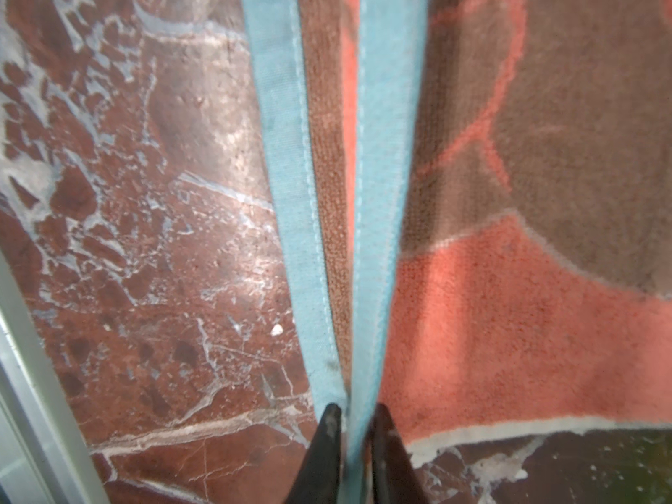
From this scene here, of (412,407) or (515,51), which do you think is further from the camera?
(412,407)

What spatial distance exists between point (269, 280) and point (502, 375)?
8.9 centimetres

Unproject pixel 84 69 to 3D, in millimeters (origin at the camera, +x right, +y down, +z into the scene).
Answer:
(-74, -51, 89)

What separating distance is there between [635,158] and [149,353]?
6.84 inches

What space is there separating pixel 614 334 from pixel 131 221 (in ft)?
0.546

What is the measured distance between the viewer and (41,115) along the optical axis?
94 mm

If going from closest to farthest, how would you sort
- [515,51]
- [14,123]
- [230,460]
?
[515,51]
[14,123]
[230,460]

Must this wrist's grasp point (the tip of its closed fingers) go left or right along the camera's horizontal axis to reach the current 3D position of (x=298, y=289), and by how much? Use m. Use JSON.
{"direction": "left", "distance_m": 0.017}

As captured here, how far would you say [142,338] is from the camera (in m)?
0.114

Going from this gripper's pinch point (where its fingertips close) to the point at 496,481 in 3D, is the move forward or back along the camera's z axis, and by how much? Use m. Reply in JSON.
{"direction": "forward", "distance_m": 0.024}

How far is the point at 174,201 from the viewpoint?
0.097 meters

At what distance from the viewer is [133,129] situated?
92 millimetres

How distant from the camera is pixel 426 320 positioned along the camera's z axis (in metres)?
0.096

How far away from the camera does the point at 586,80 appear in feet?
0.235

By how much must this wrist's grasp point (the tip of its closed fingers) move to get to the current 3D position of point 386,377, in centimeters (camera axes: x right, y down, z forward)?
(1.4, -0.7, 1.0)

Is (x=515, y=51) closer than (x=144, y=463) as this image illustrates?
Yes

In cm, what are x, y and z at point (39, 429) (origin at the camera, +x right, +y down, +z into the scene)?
(-12.9, 7.3, 13.1)

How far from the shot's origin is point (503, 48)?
0.236ft

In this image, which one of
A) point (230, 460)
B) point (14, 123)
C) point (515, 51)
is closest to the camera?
point (515, 51)

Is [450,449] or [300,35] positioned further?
[450,449]

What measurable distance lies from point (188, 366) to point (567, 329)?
0.457 feet

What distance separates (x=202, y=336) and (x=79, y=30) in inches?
3.77

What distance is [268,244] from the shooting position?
9.8cm

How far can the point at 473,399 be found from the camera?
0.337 feet

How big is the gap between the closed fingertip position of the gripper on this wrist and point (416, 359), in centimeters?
2.9

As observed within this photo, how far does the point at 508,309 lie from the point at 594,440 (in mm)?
72

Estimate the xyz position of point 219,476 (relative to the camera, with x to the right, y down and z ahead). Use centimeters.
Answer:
(-5.2, 9.5, 13.1)
